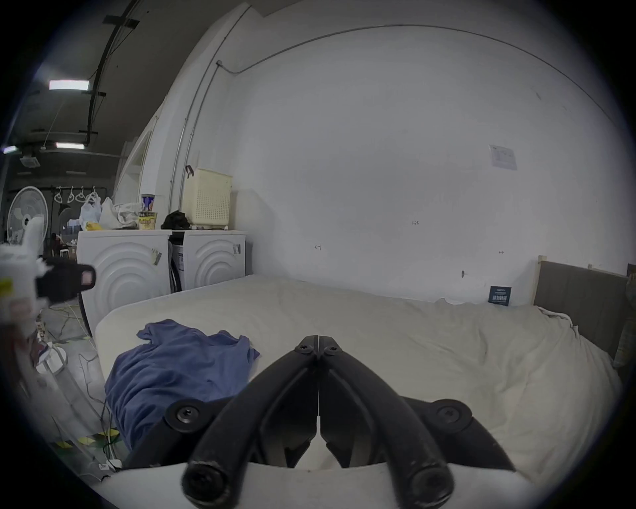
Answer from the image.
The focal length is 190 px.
Let me know the depth of the spot at pixel 450,151.
35.2 in

Let me know the depth of the spot at pixel 417,191.
40.3 in

Let me know the depth of the spot at pixel 433,373.
14.3 in

Let me know the depth of the spot at pixel 222,243.
48.8 in

Let me know the depth of the spot at pixel 454,197.
36.4 in

